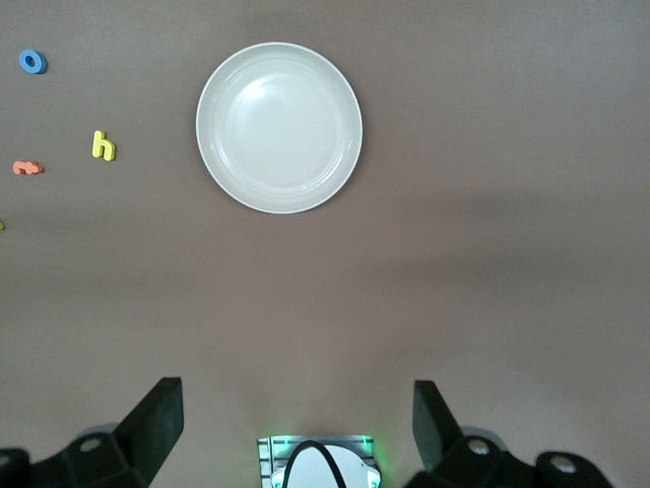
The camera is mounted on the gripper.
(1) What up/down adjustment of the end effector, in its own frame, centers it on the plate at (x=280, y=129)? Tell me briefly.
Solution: It's 0.165 m up.
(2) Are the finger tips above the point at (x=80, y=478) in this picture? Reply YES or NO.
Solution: YES.
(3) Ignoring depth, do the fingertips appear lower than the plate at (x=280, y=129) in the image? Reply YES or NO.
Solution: YES.
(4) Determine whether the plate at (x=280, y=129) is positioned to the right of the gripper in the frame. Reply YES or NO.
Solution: NO
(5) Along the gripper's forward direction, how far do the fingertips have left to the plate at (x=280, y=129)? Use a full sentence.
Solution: The along-axis distance from the fingertips to the plate at (x=280, y=129) works out to 0.345 m.
